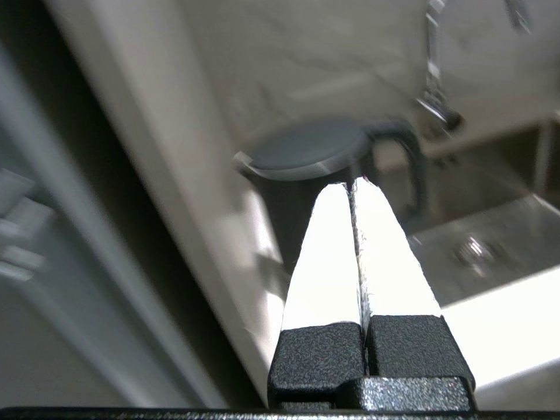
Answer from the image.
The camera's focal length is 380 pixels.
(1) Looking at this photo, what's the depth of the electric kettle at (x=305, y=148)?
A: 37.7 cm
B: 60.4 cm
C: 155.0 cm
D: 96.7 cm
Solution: A
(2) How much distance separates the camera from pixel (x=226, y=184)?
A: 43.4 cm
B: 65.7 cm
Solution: A
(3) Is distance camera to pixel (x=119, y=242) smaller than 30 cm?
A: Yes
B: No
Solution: A
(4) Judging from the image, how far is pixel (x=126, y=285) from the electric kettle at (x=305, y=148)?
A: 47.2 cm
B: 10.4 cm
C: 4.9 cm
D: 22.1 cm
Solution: D
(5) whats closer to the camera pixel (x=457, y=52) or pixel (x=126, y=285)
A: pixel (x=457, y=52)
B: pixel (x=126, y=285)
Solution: B
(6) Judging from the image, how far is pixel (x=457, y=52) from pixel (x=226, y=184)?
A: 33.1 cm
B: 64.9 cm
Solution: B
